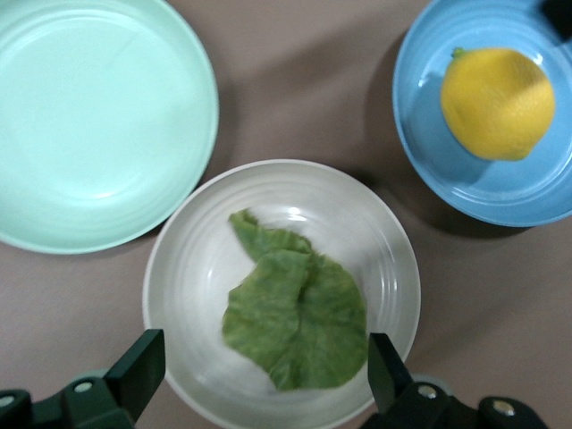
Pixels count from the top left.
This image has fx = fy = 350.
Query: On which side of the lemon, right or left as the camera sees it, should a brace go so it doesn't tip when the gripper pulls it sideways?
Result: left
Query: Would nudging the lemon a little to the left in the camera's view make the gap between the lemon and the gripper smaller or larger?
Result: smaller
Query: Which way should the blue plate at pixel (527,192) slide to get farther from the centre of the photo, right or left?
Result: right
